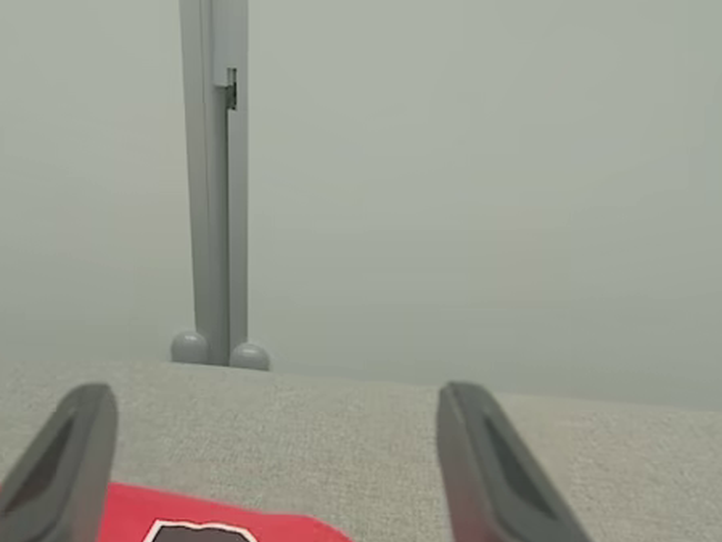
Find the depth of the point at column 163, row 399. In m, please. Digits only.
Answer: 0.413
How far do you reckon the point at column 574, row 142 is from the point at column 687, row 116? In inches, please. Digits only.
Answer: 3.4
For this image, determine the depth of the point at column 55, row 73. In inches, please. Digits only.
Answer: 27.9
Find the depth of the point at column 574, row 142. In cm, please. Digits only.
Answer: 68.8
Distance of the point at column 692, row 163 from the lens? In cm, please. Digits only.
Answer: 68.6
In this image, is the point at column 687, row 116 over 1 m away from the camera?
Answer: Nope
